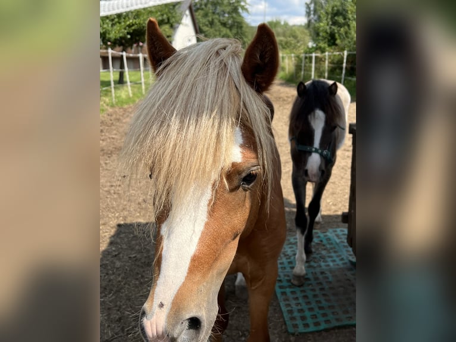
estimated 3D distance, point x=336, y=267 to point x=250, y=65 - 1.5 meters.
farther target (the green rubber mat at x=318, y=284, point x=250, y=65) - The green rubber mat at x=318, y=284.
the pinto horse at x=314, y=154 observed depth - 2.0 meters.
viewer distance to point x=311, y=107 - 2.1 meters.
